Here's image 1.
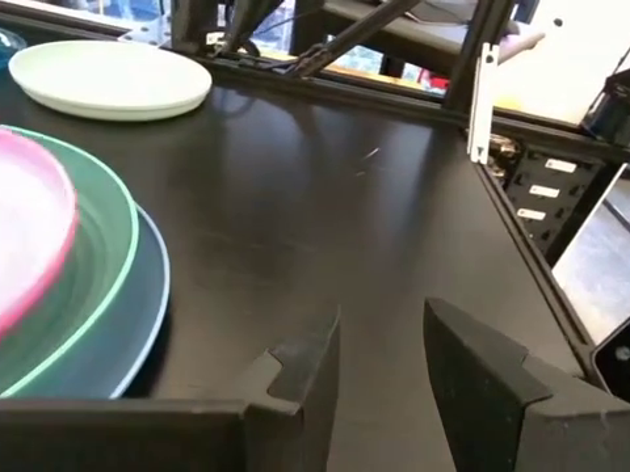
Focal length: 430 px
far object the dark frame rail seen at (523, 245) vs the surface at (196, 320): the dark frame rail seen at (523, 245)
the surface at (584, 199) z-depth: 63.6 cm
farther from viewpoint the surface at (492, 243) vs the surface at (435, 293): the surface at (492, 243)
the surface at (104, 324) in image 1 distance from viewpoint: 18.7 cm
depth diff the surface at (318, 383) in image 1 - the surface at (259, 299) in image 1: -19.4 cm
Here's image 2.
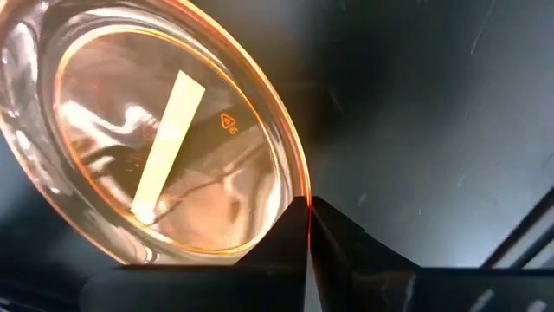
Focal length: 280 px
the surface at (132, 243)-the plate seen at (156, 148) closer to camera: the plate seen at (156, 148)
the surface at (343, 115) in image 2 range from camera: 11.3 cm
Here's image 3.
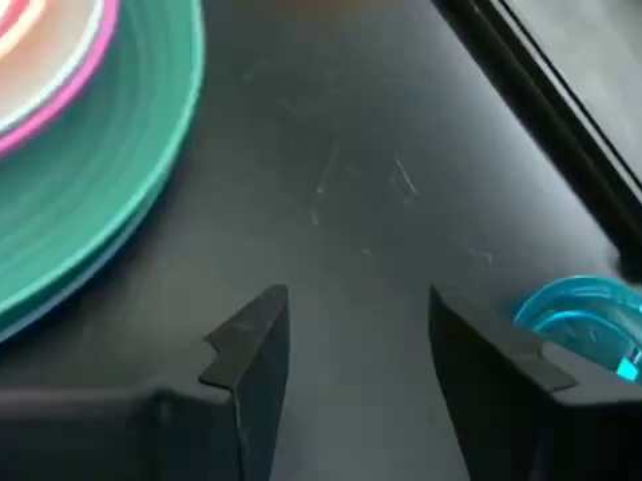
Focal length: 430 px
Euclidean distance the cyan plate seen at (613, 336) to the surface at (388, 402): 15.3 cm
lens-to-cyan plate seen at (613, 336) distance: 25.5 cm
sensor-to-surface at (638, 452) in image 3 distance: 4.6 cm
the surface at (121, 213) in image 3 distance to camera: 14.5 cm
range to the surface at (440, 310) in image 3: 9.7 cm
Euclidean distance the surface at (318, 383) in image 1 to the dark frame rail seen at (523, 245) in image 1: 34.8 cm
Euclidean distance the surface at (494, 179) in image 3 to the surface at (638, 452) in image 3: 24.2 cm
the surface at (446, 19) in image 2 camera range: 9.0 cm
